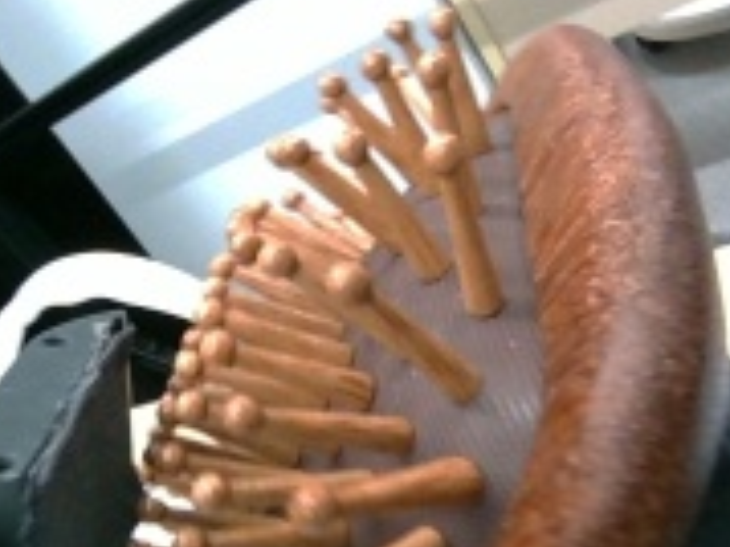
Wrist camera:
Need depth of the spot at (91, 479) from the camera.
The spot at (91, 479) sits about 0.084 metres away.
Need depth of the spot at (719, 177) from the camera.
The spot at (719, 177) sits about 1.448 metres away.
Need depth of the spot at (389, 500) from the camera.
The spot at (389, 500) sits about 0.072 metres away.
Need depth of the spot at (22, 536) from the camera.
The spot at (22, 536) sits about 0.069 metres away.
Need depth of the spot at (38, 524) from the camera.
The spot at (38, 524) sits about 0.070 metres away.
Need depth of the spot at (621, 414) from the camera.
The spot at (621, 414) sits about 0.058 metres away.
